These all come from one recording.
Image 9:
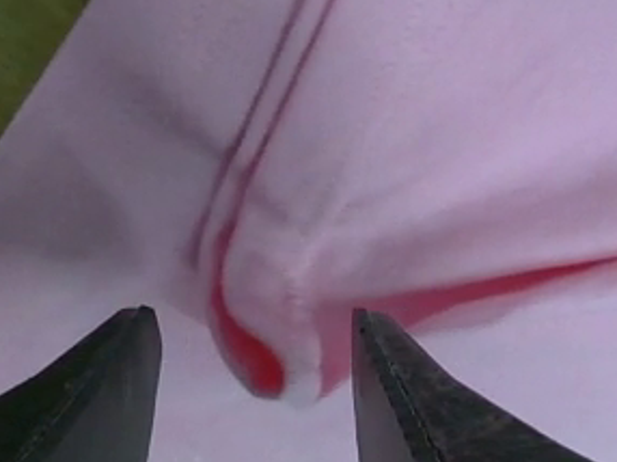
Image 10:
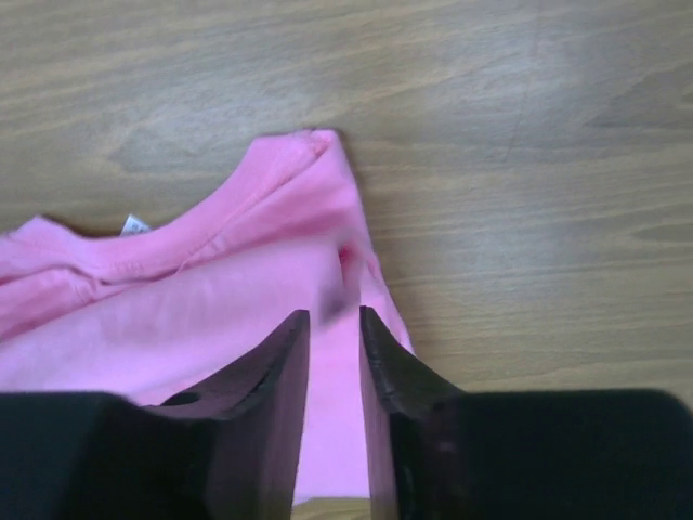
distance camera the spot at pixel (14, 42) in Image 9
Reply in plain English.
I'd estimate 13.7 cm.
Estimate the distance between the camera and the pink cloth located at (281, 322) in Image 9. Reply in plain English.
It's about 16.6 cm away.
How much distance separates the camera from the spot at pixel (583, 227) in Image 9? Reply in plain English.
I'd say 18.9 cm.
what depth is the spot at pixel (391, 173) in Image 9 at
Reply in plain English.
The camera is 17.0 cm from the spot at pixel (391, 173) in Image 9.
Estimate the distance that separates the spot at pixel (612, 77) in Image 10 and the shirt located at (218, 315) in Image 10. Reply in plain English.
21.6 cm
